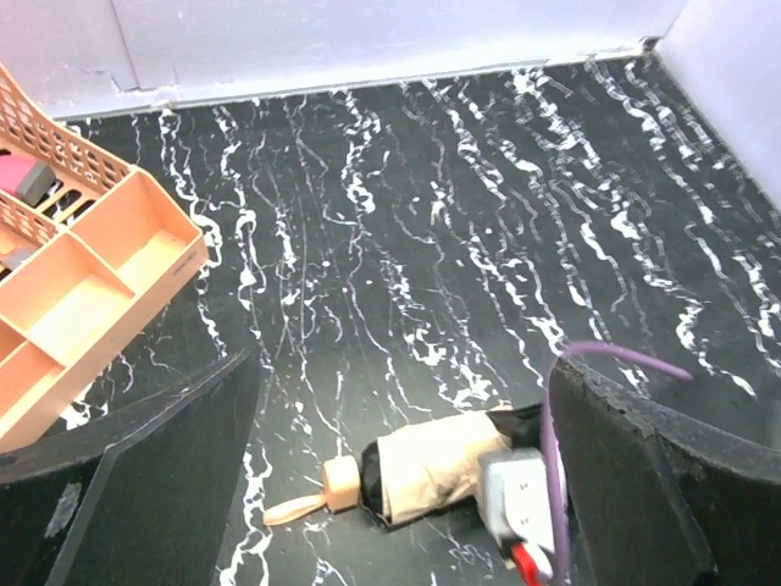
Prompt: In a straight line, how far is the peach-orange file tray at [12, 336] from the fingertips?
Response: 40.1 cm

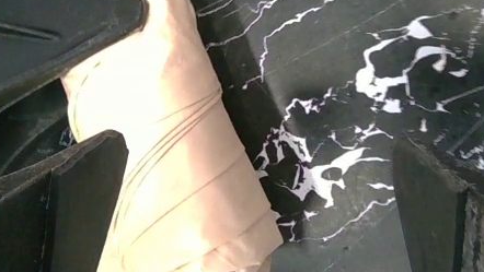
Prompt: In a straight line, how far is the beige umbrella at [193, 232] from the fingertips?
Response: 5.2 cm

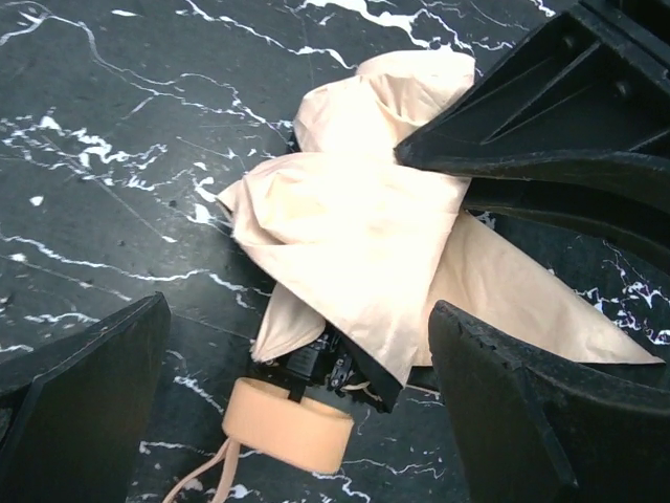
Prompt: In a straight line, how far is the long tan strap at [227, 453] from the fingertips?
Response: 9.1 cm

